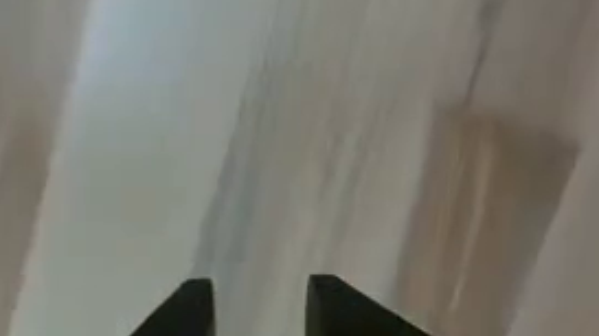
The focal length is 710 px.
Tell me if the surface at 433,56 is nearer to the camera than 0.13 meters. Write 1 for yes and 0 for no.
0
How far would I have to move to get from the surface at 521,97 to the surface at 376,130 in a straight line?
0.038 meters
the depth at the surface at 521,97?
0.192 meters
Depth estimate for the surface at 310,203, please.
0.190 meters
Quick one: depth of the surface at 141,110?
0.180 meters
